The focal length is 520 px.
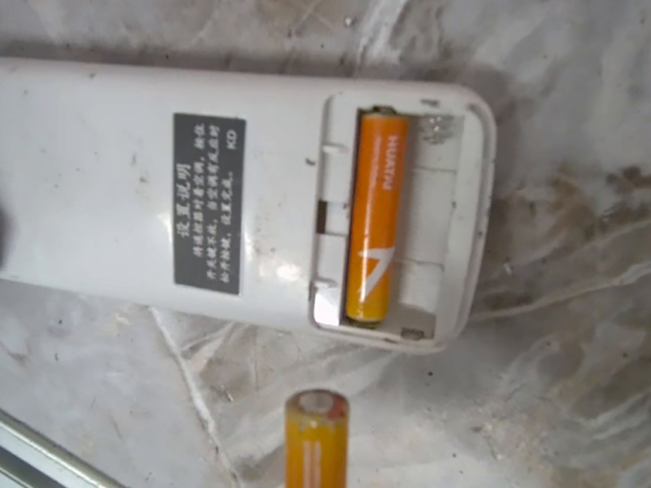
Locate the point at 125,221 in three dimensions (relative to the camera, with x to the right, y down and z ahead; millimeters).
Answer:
(-48, -4, 124)

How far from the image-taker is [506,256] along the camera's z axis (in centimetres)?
12.5

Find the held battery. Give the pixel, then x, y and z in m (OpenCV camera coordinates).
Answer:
[316, 476], at (-0.002, 0.033, 0.077)

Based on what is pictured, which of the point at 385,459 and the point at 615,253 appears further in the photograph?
the point at 385,459

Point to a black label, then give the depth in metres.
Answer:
(208,205), 0.119 metres

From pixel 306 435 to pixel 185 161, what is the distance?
6.7cm

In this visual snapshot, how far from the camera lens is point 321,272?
0.116m

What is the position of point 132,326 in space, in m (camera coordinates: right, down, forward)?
(-0.057, 0.023, 0.151)

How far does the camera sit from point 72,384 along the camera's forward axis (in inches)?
6.29

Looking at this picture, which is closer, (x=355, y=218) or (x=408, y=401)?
(x=355, y=218)

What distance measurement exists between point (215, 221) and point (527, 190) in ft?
0.235

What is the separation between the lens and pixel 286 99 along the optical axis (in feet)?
0.364

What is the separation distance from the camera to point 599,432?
12.7cm

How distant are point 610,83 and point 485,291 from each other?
49 mm

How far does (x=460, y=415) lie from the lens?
13.4 centimetres

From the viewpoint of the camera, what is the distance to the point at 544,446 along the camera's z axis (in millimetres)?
131

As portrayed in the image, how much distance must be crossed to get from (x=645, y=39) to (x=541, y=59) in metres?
0.020

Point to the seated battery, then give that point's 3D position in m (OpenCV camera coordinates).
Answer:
[374, 217], at (0.010, -0.005, 0.110)

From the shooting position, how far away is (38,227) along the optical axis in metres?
0.130
